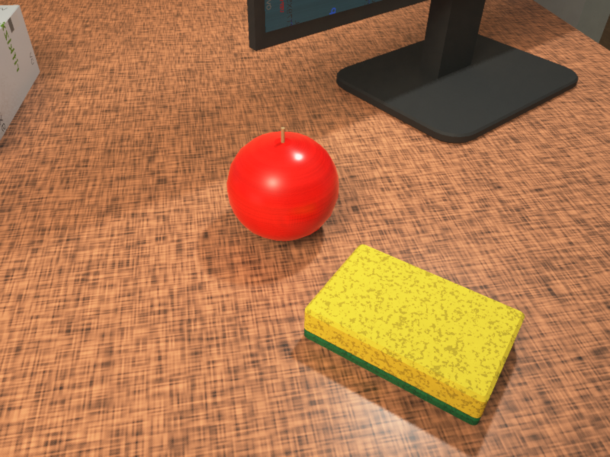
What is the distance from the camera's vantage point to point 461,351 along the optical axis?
0.285 m

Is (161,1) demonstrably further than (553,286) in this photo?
Yes

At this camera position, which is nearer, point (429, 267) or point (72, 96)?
point (429, 267)

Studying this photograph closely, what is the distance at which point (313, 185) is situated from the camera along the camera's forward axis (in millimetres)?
342

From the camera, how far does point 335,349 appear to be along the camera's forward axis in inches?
12.17

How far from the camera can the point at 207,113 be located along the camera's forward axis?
518 millimetres

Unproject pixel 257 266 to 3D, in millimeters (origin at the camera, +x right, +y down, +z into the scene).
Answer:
(-32, 25, 364)

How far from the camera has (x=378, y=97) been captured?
0.531 meters

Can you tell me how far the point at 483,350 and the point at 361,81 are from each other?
0.346m

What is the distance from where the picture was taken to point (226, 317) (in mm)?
331

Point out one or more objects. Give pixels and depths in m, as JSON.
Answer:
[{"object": "sponge", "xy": [415, 330], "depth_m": 0.295}]

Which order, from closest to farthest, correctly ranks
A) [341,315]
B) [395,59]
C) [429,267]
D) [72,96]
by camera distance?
[341,315] < [429,267] < [72,96] < [395,59]

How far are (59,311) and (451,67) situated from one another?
44.0 cm

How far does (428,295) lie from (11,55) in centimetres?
44.0

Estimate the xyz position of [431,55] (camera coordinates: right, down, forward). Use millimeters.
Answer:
(129, -176, 559)

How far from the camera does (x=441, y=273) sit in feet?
1.192

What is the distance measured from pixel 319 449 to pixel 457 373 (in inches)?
3.07

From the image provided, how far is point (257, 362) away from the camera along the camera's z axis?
0.306 m
